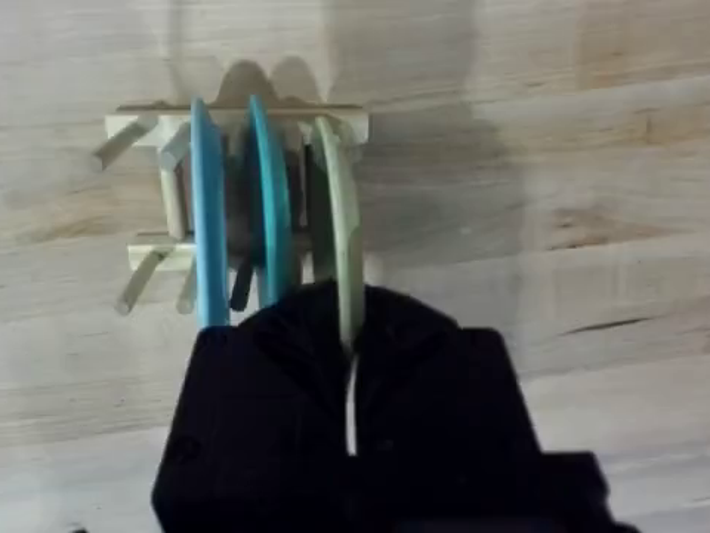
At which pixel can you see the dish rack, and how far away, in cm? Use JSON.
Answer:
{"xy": [175, 203], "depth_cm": 28.1}

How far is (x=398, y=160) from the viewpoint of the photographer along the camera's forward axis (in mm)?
290

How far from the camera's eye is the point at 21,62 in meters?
0.254

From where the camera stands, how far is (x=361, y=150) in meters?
0.284

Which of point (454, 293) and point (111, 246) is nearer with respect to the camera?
point (111, 246)

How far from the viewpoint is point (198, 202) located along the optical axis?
19.3cm

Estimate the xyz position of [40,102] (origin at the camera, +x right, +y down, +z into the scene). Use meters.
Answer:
(-0.155, -0.081, 0.262)

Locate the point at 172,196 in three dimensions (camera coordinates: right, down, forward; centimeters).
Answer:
(-9.5, -3.7, 28.0)

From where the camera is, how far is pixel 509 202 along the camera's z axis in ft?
1.004

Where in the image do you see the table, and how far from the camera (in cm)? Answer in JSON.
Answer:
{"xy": [635, 163], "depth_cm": 30.3}

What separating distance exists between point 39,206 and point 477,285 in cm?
24.9

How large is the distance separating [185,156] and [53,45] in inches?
3.05

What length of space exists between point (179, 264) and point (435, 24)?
0.179m

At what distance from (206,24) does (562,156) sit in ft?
0.647

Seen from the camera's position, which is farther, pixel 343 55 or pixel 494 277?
pixel 494 277

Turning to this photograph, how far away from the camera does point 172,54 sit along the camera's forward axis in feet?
0.847

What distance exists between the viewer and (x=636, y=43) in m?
0.276

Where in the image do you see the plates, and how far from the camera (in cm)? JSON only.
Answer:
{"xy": [209, 208], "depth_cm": 20.1}

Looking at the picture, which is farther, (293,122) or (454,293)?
(454,293)

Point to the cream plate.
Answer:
(336, 208)

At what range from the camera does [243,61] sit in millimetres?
262
